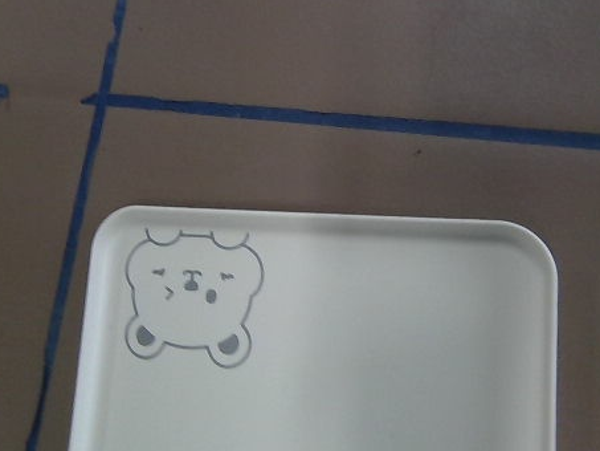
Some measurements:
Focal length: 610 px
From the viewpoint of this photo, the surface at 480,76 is 39.6 centimetres away.
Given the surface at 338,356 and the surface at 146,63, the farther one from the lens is the surface at 146,63.
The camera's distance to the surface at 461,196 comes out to 38.8 centimetres.
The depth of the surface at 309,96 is 42.4 centimetres.
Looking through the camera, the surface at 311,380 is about 39.5 centimetres away.
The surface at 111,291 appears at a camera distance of 43.8 centimetres.
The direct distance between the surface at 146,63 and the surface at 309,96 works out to 13.2 centimetres.
